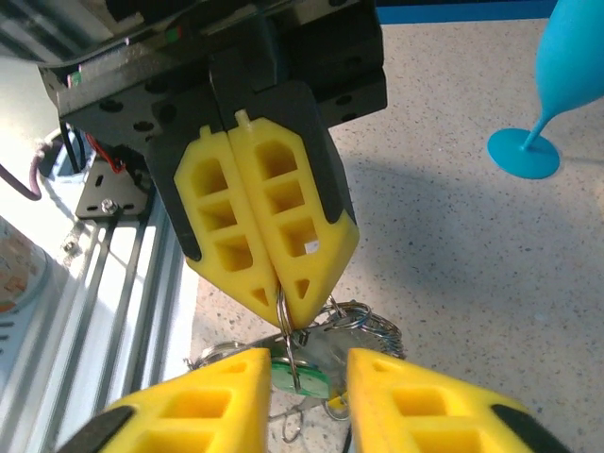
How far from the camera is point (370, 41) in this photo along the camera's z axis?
116 millimetres

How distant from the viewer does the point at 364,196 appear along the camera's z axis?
1.203ft

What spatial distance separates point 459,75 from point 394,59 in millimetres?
87

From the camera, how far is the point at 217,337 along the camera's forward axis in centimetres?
29.0

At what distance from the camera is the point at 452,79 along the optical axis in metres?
0.470

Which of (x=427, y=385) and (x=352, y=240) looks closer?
(x=427, y=385)

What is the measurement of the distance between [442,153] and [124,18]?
36.9 cm

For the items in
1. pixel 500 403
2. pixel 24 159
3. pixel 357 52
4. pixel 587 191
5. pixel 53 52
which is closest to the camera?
pixel 500 403

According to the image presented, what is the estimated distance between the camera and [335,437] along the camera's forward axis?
0.825 feet

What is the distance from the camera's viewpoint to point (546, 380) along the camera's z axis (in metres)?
0.269

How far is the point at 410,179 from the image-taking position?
37.8cm

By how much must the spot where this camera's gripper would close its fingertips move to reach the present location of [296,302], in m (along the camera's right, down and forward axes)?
(-0.003, -0.013, 0.017)

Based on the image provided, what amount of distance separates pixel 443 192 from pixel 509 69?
244 mm

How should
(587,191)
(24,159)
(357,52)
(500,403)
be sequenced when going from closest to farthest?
1. (500,403)
2. (357,52)
3. (587,191)
4. (24,159)

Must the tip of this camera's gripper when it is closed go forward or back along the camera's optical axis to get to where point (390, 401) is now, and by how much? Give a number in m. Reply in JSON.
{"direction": "back", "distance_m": 0.028}

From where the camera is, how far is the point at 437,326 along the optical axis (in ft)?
0.963

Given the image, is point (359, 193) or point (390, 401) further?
point (359, 193)

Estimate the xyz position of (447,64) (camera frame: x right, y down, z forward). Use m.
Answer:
(0.192, -0.221, 0.488)

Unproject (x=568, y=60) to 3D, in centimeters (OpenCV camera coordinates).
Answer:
(20.5, -13.1, 28.3)

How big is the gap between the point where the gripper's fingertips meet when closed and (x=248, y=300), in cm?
3.0

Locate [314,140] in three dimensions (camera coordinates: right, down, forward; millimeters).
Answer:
(3, -24, 100)

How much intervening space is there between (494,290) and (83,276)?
0.353 metres

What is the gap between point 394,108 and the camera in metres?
0.441

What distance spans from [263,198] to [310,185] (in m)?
0.014

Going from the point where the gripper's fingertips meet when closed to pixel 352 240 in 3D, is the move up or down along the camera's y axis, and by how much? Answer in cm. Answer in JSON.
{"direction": "up", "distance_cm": 3.2}

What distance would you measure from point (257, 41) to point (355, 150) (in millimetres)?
311

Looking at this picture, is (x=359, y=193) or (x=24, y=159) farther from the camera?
(x=24, y=159)
